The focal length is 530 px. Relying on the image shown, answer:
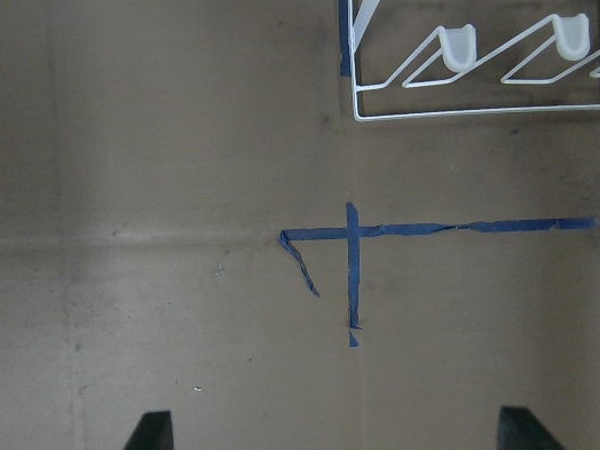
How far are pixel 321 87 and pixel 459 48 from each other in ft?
0.579

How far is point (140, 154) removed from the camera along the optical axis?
1.507 ft

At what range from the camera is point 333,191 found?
0.465 metres

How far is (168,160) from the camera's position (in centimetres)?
46.0

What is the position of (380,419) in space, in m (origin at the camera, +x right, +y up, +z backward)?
(0.072, -0.174, -0.476)

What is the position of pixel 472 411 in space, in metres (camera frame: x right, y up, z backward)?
(0.154, -0.167, -0.478)

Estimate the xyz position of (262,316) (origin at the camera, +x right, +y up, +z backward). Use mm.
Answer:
(-33, -81, -469)

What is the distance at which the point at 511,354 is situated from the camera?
0.476 meters

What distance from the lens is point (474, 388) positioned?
1.564ft

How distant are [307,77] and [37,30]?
234 mm

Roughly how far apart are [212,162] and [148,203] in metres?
0.066

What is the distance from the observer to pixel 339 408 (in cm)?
47.5

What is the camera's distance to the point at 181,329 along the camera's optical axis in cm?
46.8

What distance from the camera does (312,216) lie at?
0.466 m

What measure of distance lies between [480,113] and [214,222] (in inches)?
9.82

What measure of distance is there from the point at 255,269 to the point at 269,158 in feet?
0.321

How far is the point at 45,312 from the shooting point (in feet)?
1.522

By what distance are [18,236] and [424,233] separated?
0.354 meters
